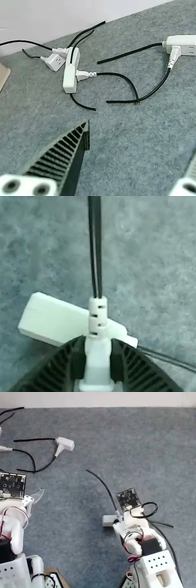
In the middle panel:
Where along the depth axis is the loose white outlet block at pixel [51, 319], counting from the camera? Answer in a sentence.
I'd estimate 14.6 centimetres.
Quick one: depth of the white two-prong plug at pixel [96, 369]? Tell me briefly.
11.5 centimetres, roughly.
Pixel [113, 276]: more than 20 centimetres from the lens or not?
Nope
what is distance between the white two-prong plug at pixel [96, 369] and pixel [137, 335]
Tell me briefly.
~4.1 centimetres
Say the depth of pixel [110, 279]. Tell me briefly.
Around 15.5 centimetres.
